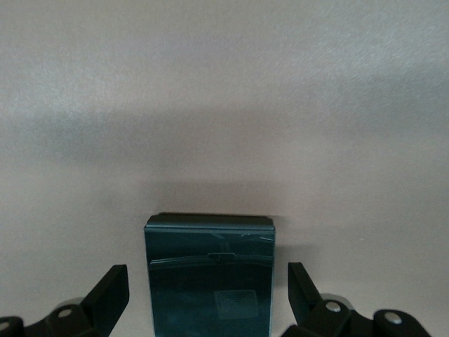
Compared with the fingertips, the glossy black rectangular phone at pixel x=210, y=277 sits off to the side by 2 millimetres right.
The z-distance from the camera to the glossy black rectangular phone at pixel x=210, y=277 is 146 millimetres.
